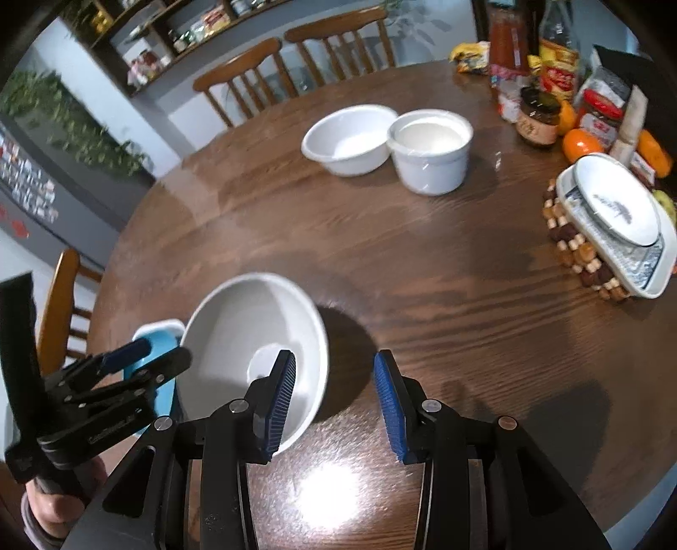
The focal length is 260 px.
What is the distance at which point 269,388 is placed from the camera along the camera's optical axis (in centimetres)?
9.0

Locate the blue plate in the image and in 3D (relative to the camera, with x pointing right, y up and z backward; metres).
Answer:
(166,343), at (-0.196, -0.061, -0.252)

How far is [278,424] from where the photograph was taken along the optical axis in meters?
0.082

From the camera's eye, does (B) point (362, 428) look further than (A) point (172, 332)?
No

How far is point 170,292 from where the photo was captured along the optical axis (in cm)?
31.2

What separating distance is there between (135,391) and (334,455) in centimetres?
14.5

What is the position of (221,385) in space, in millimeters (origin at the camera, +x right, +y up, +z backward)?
(-100, -83, -204)

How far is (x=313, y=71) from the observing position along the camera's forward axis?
782 mm

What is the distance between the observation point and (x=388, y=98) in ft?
1.122

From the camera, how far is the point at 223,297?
0.201 meters

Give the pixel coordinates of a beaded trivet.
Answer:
(567, 241)

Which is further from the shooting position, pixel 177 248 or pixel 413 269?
pixel 177 248

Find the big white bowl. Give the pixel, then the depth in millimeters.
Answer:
[254, 334], 220 millimeters

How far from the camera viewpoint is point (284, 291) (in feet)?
0.615

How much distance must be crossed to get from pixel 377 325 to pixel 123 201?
55.51 inches

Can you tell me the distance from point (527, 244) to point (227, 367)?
0.290 m

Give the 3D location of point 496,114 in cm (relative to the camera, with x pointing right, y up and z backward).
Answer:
(22.9, 25.1, -25.7)

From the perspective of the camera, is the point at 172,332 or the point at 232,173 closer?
the point at 172,332

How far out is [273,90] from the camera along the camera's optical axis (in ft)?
3.018

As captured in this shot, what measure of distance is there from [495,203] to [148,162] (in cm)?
154.4
